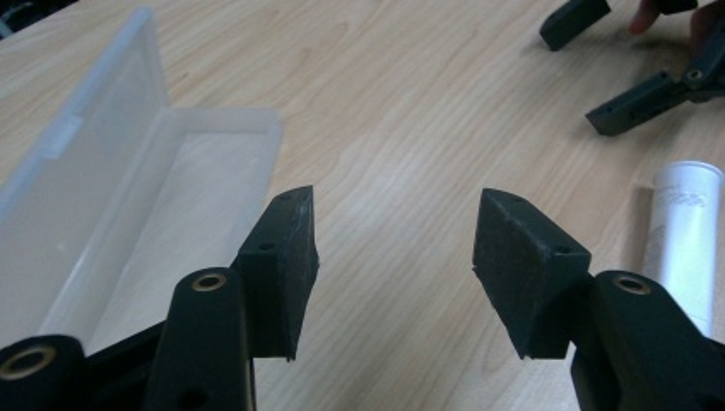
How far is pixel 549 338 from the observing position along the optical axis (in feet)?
0.25

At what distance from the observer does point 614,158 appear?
0.689 ft

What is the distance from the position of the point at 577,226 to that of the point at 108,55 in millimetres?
234

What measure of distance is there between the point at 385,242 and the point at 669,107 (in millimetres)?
165

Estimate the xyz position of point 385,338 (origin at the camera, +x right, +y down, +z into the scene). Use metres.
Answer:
(0.010, 0.060, 0.169)

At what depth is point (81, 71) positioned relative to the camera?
299mm

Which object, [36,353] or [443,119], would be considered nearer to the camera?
[36,353]

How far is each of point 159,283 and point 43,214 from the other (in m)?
0.07

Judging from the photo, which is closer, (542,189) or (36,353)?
(36,353)

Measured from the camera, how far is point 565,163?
0.21 metres

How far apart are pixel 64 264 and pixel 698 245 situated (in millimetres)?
277

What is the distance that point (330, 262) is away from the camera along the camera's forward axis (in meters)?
0.19

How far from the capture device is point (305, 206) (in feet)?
0.32

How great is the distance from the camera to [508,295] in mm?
86

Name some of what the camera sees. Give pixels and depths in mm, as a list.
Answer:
- box [129,196]: 209 mm
- tube [684,232]: 164 mm

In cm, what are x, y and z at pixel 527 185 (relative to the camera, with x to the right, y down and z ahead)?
(9.1, -1.1, 20.5)

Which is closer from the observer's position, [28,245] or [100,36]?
[28,245]

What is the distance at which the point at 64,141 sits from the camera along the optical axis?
0.440 ft
